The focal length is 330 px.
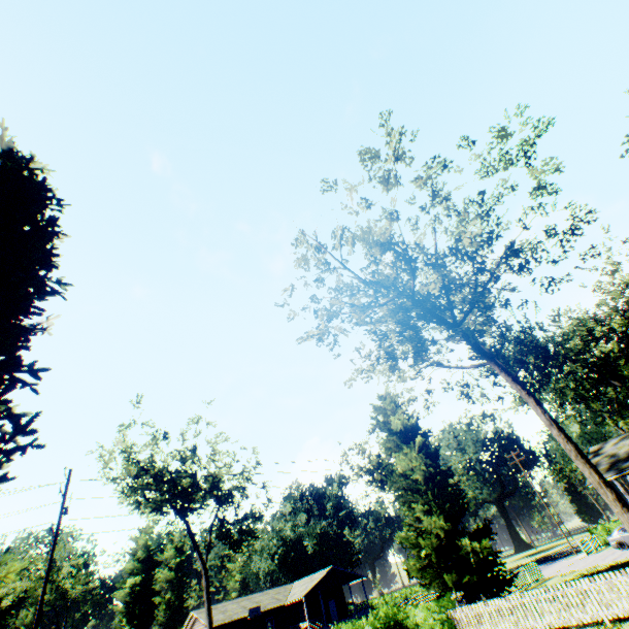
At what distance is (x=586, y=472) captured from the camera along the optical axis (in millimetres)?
14291

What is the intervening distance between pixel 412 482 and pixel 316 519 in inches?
1931

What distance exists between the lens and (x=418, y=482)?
24.2 m

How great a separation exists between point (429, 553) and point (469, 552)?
8.54 feet

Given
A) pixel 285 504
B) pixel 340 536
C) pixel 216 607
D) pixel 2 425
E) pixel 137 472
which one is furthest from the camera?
pixel 285 504

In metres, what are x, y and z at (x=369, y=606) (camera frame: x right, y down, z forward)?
(7.67, 40.28, 44.86)

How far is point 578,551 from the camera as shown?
128 ft

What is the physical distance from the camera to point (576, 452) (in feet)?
48.3

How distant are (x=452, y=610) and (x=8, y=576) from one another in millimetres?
18565

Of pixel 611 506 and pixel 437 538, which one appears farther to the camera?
pixel 437 538

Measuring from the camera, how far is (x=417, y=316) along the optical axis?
855 inches

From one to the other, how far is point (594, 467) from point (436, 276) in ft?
35.4

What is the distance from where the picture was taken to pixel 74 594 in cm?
7342

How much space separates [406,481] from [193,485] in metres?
20.5

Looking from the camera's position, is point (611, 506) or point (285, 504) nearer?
point (611, 506)

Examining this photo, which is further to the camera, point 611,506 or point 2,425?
point 611,506

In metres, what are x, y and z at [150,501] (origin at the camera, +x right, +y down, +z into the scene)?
(-16.52, 18.86, 33.25)

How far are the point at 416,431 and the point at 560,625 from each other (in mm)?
15269

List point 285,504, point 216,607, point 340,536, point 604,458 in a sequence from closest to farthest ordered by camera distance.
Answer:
point 604,458
point 216,607
point 340,536
point 285,504

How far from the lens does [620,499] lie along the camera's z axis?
13.4 meters

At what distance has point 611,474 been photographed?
62.3 feet

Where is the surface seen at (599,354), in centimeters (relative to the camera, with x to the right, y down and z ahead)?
(3170, 441, 3613)

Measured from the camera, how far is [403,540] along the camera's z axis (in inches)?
889
